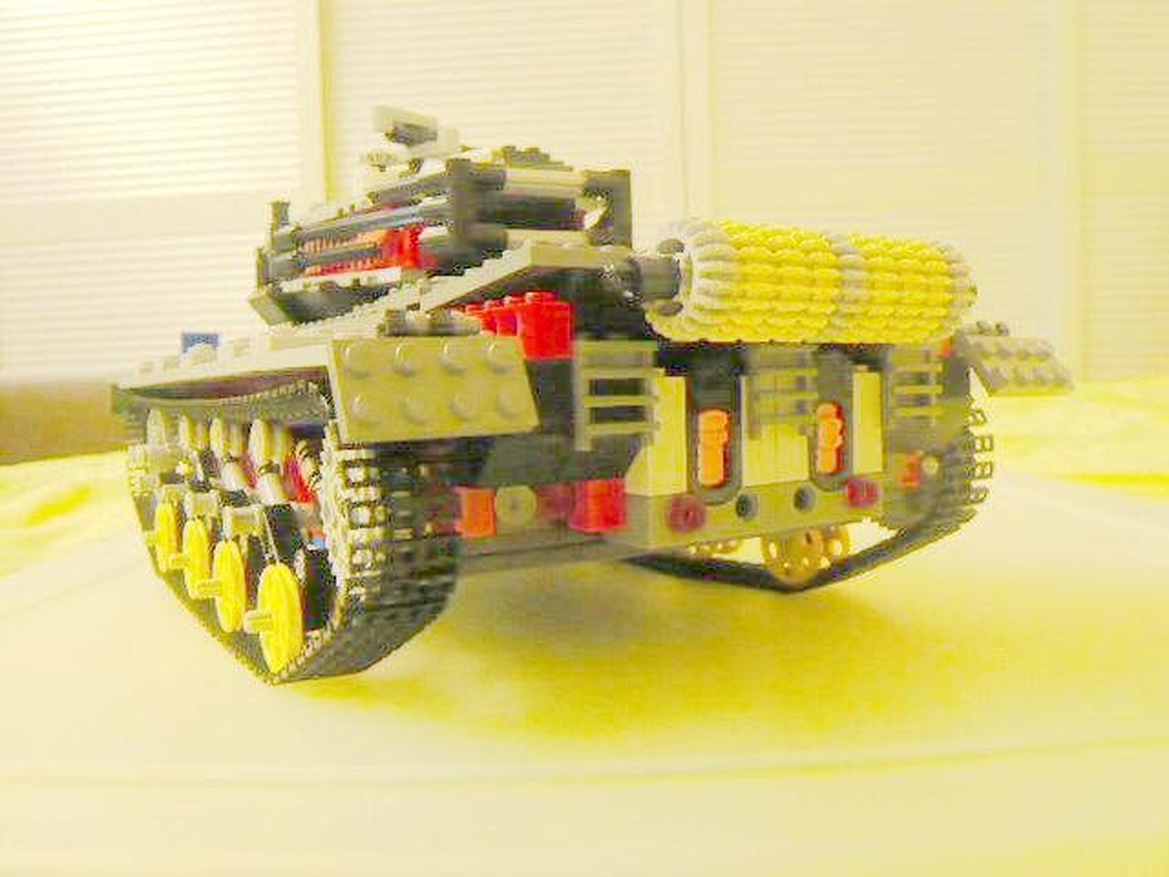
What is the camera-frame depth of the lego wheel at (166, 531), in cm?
34.1
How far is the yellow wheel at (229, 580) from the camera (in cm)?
25.5
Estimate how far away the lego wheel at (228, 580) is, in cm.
25.5
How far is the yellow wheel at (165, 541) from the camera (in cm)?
34.1
